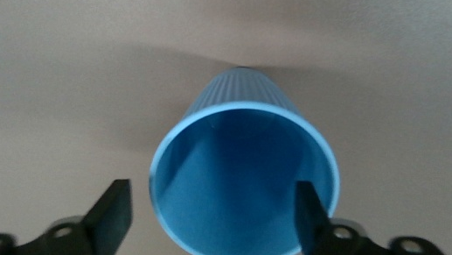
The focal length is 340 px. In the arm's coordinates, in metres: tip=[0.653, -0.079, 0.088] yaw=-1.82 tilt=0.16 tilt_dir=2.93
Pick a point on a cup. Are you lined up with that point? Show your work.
Cup: pixel (244, 183)
Where the gripper would land: (215, 164)
Error right in the image ≈ 0.017 m
Error up in the image ≈ -0.008 m
Image right, in the arm's axes = (cos(yaw), sin(yaw)) = (cos(-1.82), sin(-1.82)) = (-0.247, -0.969)
Image up, in the arm's axes = (-sin(yaw), cos(yaw)) = (0.969, -0.247)
Move = error right × image right + error up × image up = 0.017 × (-0.247, -0.969) + (-0.008) × (0.969, -0.247) = (-0.012, -0.014) m
Goal = tip + move = (0.653, -0.079) + (-0.012, -0.014) = (0.641, -0.093) m
Distance to move = √((-0.012)² + (-0.014)²) = 0.018 m
Lined up (within 0.02 m)? 0.018 < 0.02, so yes
